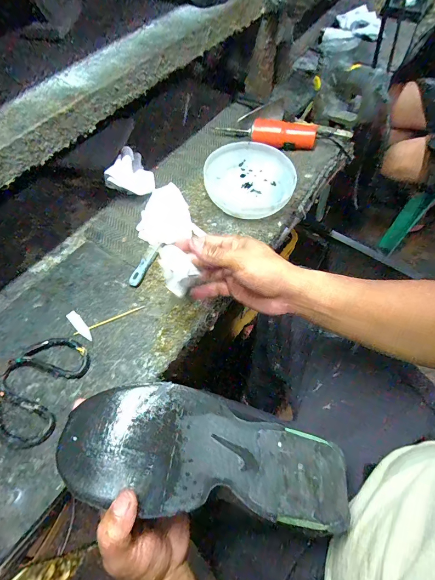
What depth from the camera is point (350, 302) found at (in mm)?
340

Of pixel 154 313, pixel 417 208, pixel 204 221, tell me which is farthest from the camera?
pixel 417 208

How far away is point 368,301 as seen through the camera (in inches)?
13.41

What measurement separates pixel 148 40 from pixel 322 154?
353 mm

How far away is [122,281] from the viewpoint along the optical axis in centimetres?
47.8

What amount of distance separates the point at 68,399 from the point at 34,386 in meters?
0.05

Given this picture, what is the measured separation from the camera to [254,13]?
57.2 cm

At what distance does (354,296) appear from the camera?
0.34 m

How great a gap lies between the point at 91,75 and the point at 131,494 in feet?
1.56

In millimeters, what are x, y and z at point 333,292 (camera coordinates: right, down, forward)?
(130, 3, 341)

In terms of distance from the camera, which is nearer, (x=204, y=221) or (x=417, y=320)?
(x=417, y=320)

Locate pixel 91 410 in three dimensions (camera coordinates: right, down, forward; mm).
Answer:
(-113, 108, 277)

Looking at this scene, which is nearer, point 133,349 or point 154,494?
point 154,494

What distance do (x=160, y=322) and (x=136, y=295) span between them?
0.204 ft

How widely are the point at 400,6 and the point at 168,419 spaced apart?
1187 mm

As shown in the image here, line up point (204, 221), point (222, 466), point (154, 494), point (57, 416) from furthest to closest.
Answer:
point (204, 221) > point (57, 416) > point (222, 466) > point (154, 494)

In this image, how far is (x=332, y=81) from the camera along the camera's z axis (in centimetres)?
59.9

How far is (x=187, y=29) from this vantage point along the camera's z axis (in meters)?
0.48

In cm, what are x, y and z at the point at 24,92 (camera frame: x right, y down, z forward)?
(-24.4, -25.1, 39.4)

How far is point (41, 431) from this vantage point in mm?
370

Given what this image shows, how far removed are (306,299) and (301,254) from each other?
660 mm

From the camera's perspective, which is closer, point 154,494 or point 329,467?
point 154,494

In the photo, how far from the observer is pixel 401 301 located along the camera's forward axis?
0.34 m
